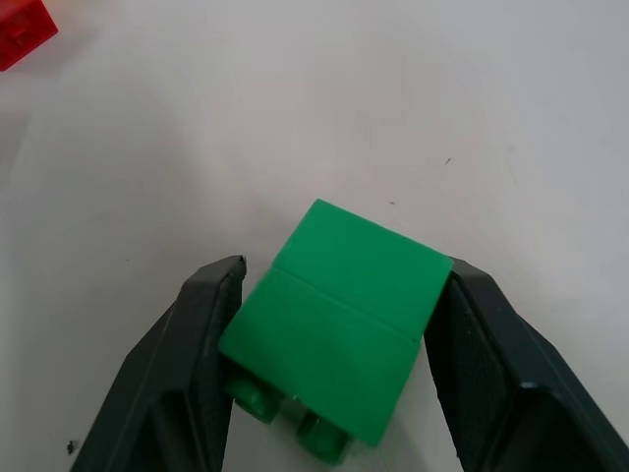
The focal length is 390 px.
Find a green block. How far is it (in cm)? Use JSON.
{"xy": [328, 328], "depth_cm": 7.3}
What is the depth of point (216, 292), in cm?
7.7
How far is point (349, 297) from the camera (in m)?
0.076
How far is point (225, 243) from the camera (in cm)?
11.6
